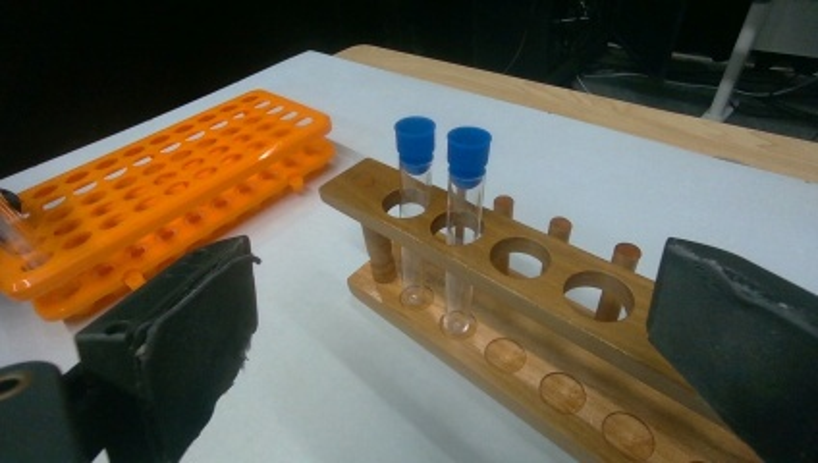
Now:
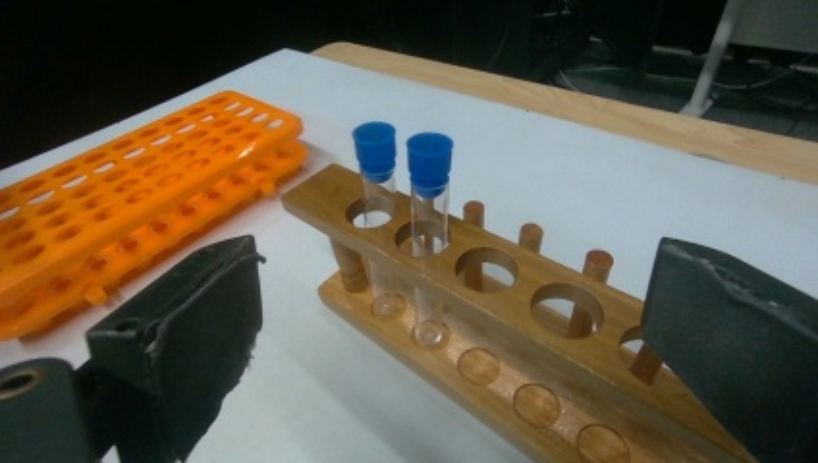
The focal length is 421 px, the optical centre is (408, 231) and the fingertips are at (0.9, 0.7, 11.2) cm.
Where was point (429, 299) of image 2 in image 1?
[458, 291]
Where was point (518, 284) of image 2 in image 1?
[550, 271]
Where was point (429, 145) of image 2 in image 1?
[469, 138]
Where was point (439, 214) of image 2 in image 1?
[473, 206]
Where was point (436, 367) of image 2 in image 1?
[464, 355]
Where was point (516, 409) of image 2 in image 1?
[542, 397]
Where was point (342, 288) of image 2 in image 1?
[371, 279]
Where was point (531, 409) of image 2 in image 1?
[557, 397]
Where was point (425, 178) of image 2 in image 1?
[463, 169]
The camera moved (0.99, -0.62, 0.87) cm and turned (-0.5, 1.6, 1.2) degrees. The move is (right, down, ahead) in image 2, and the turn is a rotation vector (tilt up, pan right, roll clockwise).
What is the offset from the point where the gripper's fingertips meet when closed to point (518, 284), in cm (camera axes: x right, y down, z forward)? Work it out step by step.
Match in image 1: (550, 271)
Lens distortion: small
Without the rotation = (550, 271) rotated by (0.5, -1.6, -1.2) degrees = (538, 264)
Disparity in x = 538 − 518 = 20 px
Pixels from centre = 538 − 408 = 130 px
Depth = (focal length × move right − pixels from centre × move ahead) ÷ disparity = (421 × 0.99 − 130 × 0.87) ÷ 20 = (416.79 − 113.1) ÷ 20 = 303.69 ÷ 20 = 15.2 cm
Right of the camera = (x − centre x) × depth ÷ focal length = (518 − 408) × 15.2 ÷ 421 = 4.0 cm
Down from the camera = (y − centre y) × depth ÷ focal length = (284 − 231) × 15.2 ÷ 421 = 1.9 cm
Offset = (right, down, depth) − fingertips = (4.0, 1.9, 15.2) − (0.9, 0.7, 11.2) = (3.1, 1.2, 4.0) cm
If I closed now, would that point be between the fingertips? no
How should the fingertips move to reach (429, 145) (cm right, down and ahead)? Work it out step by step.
Match in image 1: (469, 138)
Lens distortion: small
Without the rotation = (469, 138) rotated by (0.5, -1.6, -1.2) degrees = (455, 133)
Disparity in x = 455 − 429 = 26 px
Pixels from centre = 455 − 408 = 47 px
Depth = (focal length × move right − pixels from centre × move ahead) ÷ disparity = (421 × 0.99 − 47 × 0.87) ÷ 26 = (416.79 − 40.89) ÷ 26 = 375.9 ÷ 26 = 14.5 cm
Right of the camera = (x − centre x) × depth ÷ focal length = (429 − 408) × 14.5 ÷ 421 = 0.7 cm
Down from the camera = (y − centre y) × depth ÷ focal length = (145 − 231) × 14.5 ÷ 421 = -3.0 cm
Offset = (right, down, depth) − fingertips = (0.7, -3.0, 14.5) − (0.9, 0.7, 11.2) = (-0.2, -3.7, 3.3) cm
If I closed now, would that point be between the fingertips? no
